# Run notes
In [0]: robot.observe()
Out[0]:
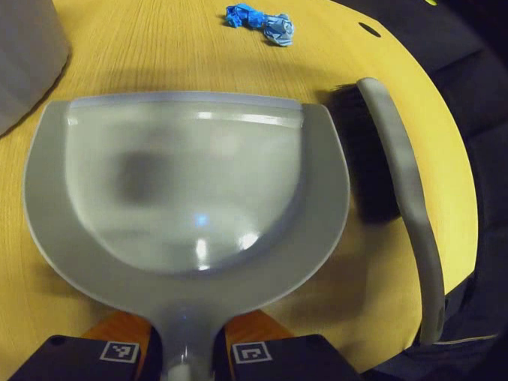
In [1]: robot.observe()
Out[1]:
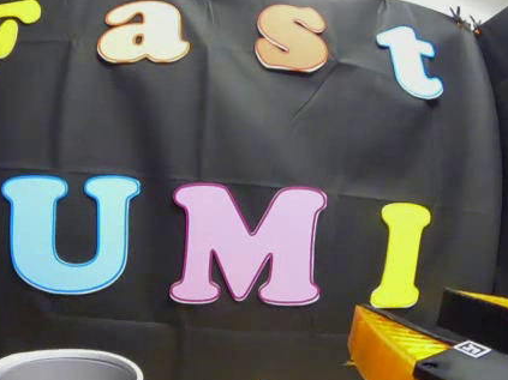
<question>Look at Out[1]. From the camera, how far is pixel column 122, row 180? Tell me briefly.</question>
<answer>About 60.0cm.</answer>
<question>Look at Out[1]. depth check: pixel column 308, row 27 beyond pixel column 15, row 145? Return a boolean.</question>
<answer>True</answer>
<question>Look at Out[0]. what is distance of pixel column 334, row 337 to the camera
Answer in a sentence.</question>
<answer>I'd say 17.5cm.</answer>
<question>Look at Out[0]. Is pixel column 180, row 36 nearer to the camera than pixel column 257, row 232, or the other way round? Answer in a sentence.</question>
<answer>Pixel column 257, row 232 is in front.</answer>
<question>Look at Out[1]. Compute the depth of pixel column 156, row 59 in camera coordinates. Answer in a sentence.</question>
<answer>It's about 63.6cm away.</answer>
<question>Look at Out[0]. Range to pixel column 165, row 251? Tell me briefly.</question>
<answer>Roughly 13.5cm.</answer>
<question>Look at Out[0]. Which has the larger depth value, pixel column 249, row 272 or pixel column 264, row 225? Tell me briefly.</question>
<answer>Looks like pixel column 264, row 225.</answer>
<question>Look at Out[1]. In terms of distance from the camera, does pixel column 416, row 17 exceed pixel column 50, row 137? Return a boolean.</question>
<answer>True</answer>
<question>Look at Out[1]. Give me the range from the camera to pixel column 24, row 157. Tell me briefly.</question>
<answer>58.2cm or so.</answer>
